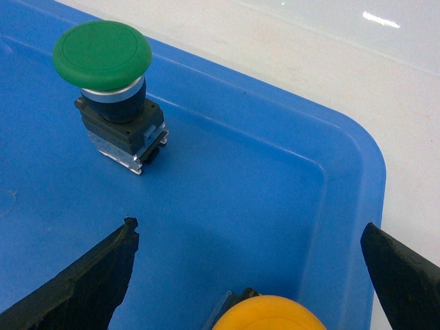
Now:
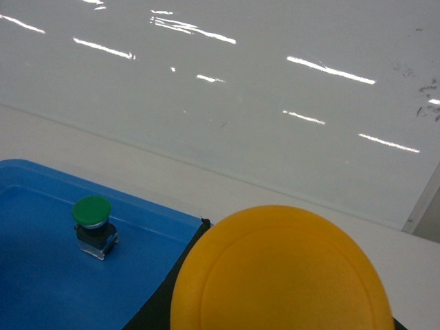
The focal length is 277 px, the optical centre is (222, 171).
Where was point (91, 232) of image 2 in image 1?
[108, 114]
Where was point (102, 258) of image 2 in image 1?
[139, 172]
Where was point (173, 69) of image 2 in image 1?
out of view
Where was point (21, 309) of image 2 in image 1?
out of view
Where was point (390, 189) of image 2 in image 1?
out of view
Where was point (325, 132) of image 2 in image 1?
out of view
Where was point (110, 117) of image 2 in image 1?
out of view
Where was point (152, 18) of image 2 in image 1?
out of view
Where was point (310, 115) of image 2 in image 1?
out of view
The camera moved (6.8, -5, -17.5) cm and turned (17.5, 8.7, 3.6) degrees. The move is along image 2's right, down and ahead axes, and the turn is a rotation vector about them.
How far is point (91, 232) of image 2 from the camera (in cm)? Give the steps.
Match in image 1: (108, 114)
Lens distortion: small
Corrected for the turn = (108, 114) rotated by (-17.5, -8.7, -3.6) degrees = (56, 208)
Disparity in x = 56 - 91 = -35 px
Pixels from centre = 56 - 222 = -166 px
Depth = (focal length · move right - pixels from centre · move ahead) / disparity = (277 · 6.8 - (-166) · (-17.5)) / (-35) = (1883.6 - 2905) / (-35) = -1021.4 / (-35) = 29.2 cm
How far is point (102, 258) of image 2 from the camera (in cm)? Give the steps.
Match in image 1: (139, 172)
Lens distortion: small
Corrected for the turn = (139, 172) rotated by (-17.5, -8.7, -3.6) degrees = (87, 270)
Disparity in x = 87 - 102 = -15 px
Pixels from centre = 87 - 222 = -135 px
Depth = (focal length · move right - pixels from centre · move ahead) / disparity = (277 · 6.8 - (-135) · (-17.5)) / (-15) = (1883.6 - 2362.5) / (-15) = -478.9 / (-15) = 31.9 cm
